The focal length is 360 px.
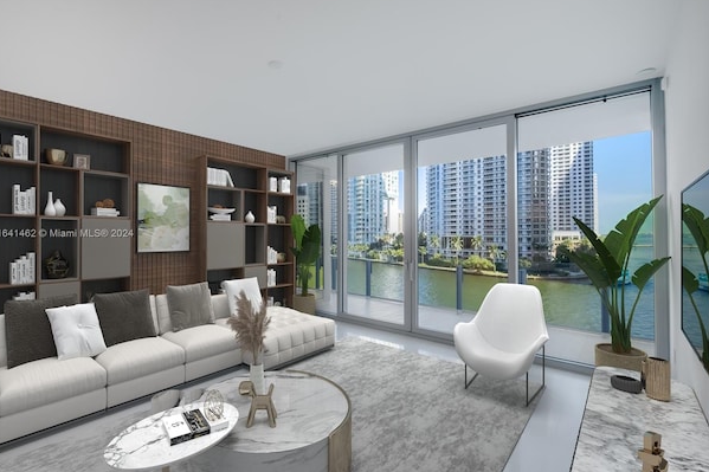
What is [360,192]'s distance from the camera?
230 inches

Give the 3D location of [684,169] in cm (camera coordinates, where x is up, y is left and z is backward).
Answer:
(44, -221, -235)

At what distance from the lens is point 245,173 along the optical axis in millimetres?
5721

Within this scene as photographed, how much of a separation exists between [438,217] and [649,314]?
2.49m

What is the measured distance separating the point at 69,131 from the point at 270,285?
3.18 m

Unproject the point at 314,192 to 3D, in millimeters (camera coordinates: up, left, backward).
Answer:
(787, 714, -6429)

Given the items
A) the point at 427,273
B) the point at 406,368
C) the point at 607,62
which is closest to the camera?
the point at 607,62

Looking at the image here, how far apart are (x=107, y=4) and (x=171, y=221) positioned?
2.84 metres

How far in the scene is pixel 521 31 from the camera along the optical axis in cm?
256

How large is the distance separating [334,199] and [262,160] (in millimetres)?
1380

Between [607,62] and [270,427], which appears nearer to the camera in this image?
[270,427]

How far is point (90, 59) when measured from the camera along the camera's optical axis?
298 centimetres

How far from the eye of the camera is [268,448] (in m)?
1.83

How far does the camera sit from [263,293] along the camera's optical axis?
222 inches

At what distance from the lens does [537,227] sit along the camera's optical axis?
403 cm

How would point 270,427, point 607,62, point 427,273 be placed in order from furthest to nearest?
point 427,273
point 607,62
point 270,427

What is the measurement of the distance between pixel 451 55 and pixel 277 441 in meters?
3.00

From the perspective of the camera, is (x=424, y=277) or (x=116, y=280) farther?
(x=424, y=277)

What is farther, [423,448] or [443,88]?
[443,88]

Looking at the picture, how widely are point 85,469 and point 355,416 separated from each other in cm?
172

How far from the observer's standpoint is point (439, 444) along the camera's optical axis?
2420 mm

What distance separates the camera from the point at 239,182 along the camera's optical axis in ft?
18.4

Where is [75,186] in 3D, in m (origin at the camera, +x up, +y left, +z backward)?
(0.53, 2.99, -3.89)
